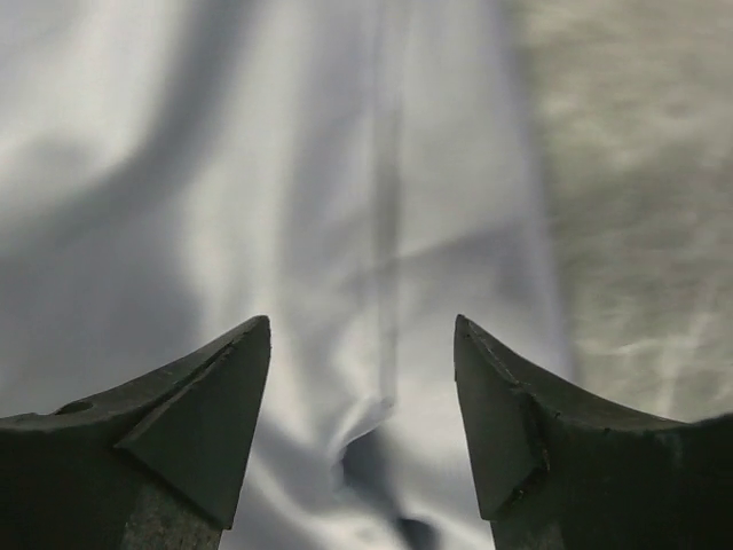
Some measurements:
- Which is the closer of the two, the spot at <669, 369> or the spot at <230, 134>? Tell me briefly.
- Should be the spot at <669, 369>.
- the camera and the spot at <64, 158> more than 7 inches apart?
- yep
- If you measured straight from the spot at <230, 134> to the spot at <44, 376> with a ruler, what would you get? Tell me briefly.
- Around 8.4 inches.
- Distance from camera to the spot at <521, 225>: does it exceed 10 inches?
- nope
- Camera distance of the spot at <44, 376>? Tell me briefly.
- About 11.2 inches from the camera.
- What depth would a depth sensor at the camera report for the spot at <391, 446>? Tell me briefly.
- That's 8.5 inches.
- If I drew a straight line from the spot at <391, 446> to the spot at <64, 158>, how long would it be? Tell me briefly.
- About 8.6 inches.
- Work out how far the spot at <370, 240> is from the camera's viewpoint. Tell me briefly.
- Depth: 7.4 inches.
